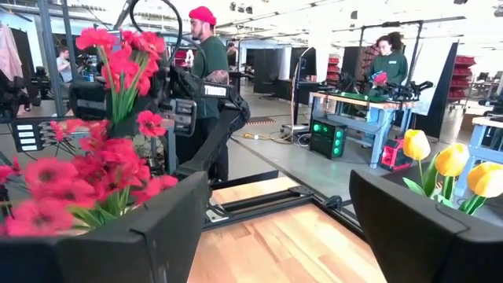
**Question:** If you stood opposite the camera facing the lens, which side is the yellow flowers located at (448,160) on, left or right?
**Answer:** Left.

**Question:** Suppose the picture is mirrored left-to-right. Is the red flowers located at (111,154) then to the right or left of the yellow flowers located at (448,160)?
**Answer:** Right.

